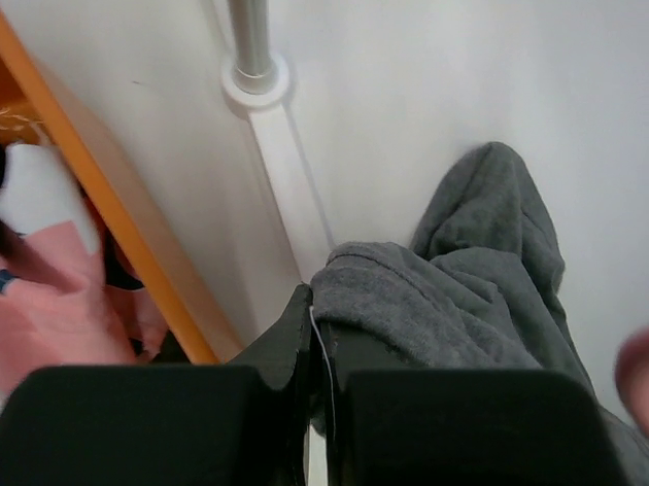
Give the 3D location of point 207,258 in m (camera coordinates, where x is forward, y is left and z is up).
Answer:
(0.323, 0.094, -0.013)

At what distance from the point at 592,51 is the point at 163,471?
0.463m

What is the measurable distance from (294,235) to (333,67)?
15.3 centimetres

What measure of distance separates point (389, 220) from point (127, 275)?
20.8 centimetres

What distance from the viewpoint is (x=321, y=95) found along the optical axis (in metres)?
0.343

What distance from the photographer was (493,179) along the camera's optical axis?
0.322m

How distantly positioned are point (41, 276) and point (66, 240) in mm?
17

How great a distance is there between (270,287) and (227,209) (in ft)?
0.239

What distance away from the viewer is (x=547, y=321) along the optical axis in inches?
11.57

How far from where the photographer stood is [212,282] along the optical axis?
0.321 metres

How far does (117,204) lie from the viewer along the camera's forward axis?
0.165 metres

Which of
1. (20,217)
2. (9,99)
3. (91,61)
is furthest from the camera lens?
(91,61)

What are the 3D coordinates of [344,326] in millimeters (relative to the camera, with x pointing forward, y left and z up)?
(103, -5, -22)

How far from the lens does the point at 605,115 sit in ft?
1.176

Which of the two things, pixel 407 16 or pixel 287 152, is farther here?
pixel 407 16

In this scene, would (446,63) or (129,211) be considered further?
(446,63)

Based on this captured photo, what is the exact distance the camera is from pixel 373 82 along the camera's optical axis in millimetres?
347

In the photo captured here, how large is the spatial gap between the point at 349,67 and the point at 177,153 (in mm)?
164

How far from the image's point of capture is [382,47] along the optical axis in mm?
351

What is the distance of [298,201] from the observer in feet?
1.039

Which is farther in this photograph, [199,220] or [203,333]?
[199,220]

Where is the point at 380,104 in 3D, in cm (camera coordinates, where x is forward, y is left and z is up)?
(34.6, -4.8, 11.9)

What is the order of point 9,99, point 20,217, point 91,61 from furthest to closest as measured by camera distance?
point 91,61 → point 9,99 → point 20,217
